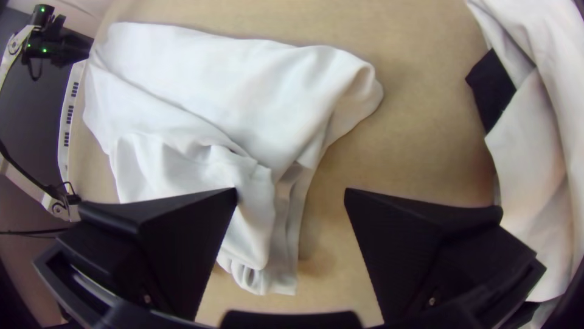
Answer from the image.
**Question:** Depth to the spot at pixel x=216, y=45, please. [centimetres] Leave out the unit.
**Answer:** 15.1

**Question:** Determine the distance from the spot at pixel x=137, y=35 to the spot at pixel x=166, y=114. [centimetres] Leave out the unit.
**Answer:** 24.6

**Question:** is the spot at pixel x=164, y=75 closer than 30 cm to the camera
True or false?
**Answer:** True

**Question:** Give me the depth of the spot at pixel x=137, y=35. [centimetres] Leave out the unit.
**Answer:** 25.2

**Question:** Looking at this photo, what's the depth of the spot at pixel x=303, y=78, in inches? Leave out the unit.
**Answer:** 4.7

